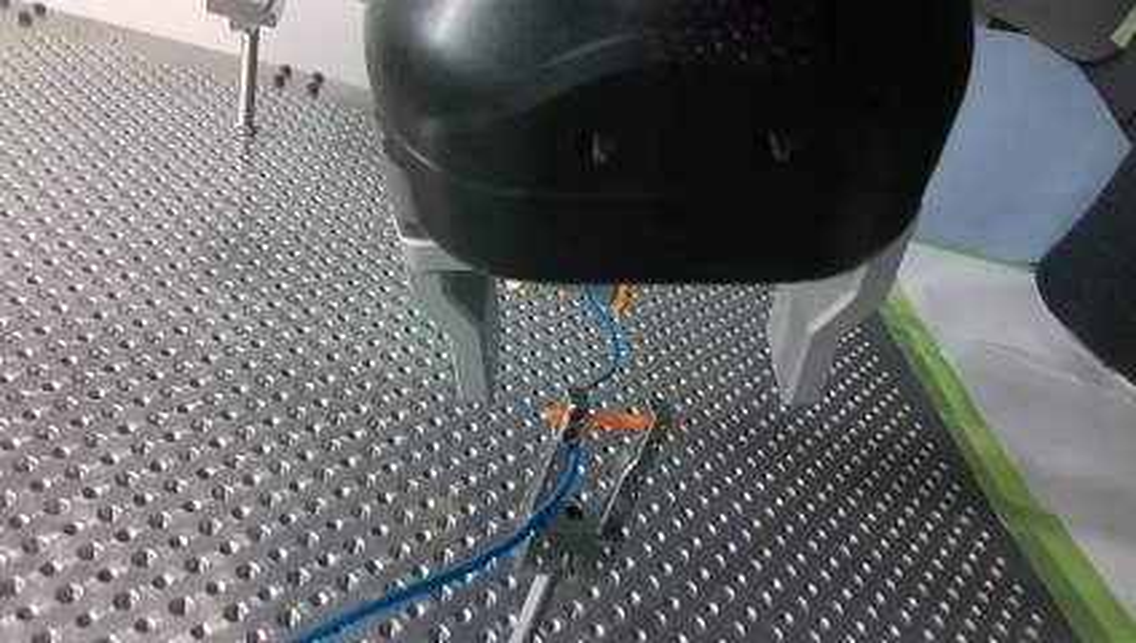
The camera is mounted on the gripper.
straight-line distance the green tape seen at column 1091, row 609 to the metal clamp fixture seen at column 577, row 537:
39.2 cm
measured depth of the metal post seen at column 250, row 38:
60.5 cm
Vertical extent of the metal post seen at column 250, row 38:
7.9 cm
